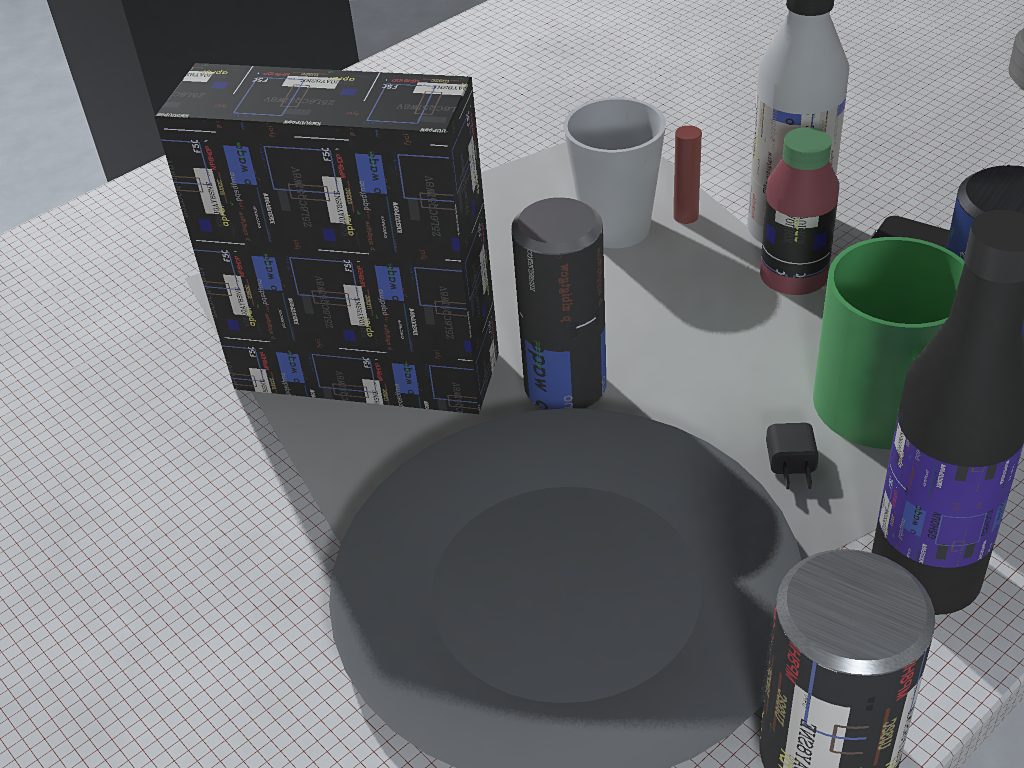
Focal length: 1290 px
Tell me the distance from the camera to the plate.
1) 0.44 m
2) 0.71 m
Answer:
2)
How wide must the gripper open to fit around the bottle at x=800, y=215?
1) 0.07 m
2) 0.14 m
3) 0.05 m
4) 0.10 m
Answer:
3)
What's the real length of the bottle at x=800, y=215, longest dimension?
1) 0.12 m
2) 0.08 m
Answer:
1)
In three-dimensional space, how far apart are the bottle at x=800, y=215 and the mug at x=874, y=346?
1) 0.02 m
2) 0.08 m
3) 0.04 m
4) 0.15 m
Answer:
4)
